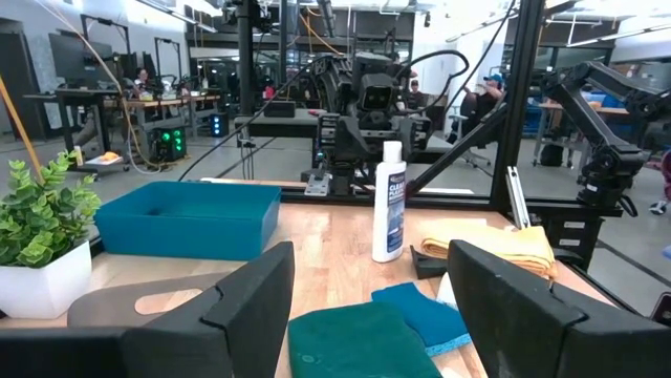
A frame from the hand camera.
Please compare point (230, 112) and point (344, 175) and say which is nearer to the camera. -> Point (344, 175).
Please determine whether point (36, 114) is closer to the camera than point (60, 312). -> No.
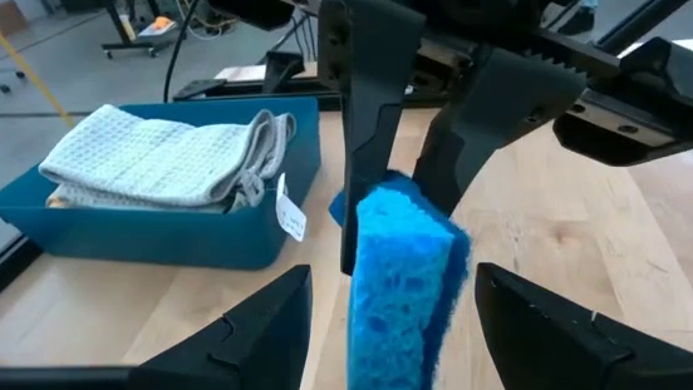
Please compare point (507, 360) and point (112, 48) and say which is nearer to the camera. -> Point (507, 360).
Please determine whether point (663, 301) is closer to the camera than point (96, 83). -> Yes.
